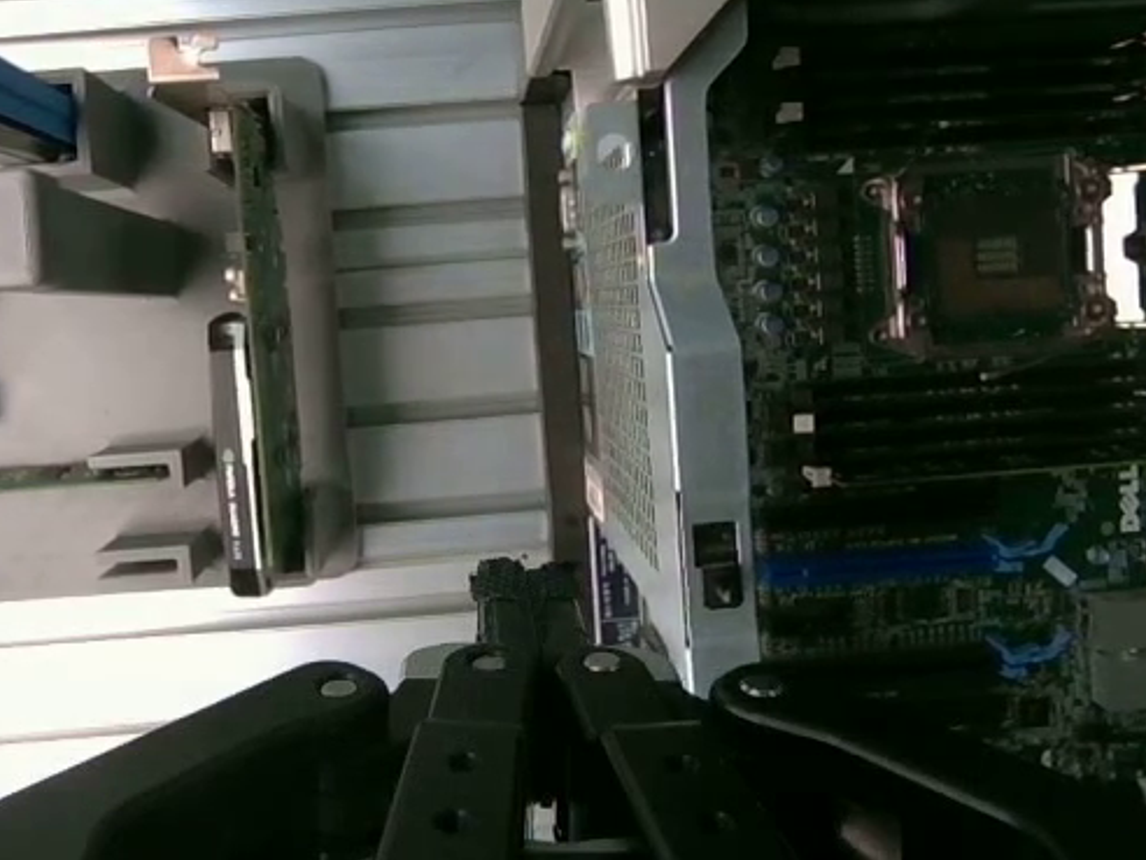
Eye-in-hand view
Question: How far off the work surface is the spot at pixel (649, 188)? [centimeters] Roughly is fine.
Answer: 14

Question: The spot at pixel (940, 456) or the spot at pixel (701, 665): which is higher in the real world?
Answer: spot at pixel (701, 665)

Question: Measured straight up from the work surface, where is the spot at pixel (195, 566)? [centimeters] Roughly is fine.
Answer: 2

